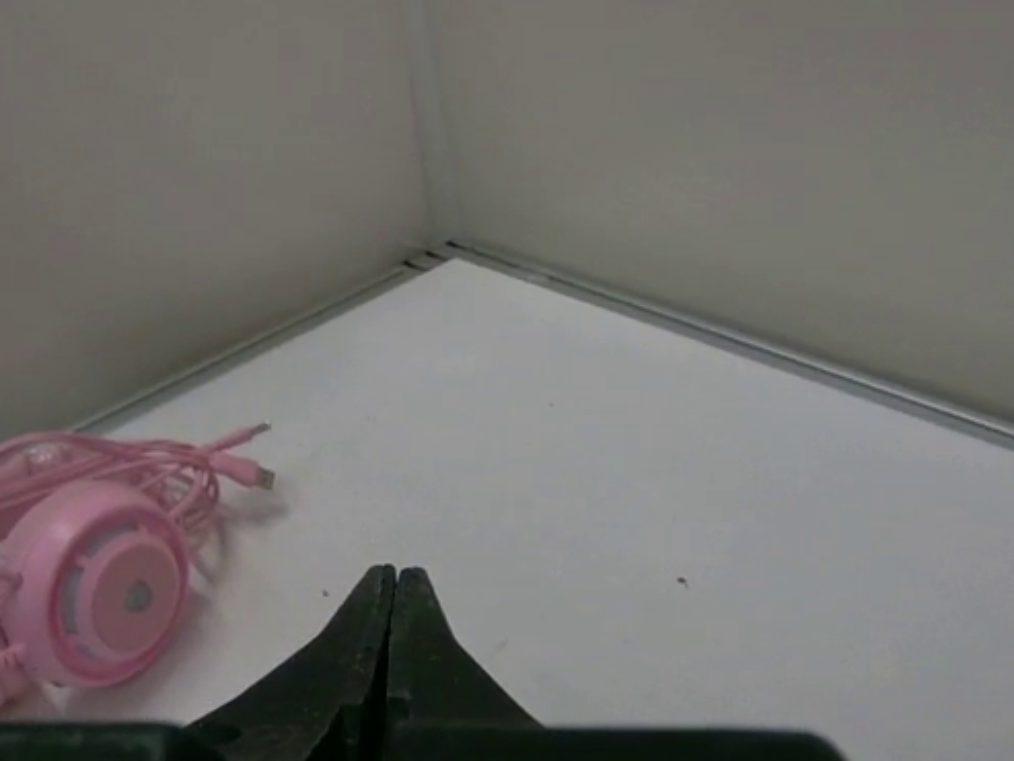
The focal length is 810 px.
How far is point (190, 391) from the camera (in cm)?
66.1
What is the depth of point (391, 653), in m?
0.100
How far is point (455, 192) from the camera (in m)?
0.842
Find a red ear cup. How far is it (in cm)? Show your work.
Pixel: (95, 552)
Opposite edges: (93, 482), (93, 685)
Apparent span = 685 - 482 = 203 px
Real span ≈ 10.1 cm
Distance from the camera = focal length · real span / apparent span = 810 · 10.1 / 203 = 40.3 cm
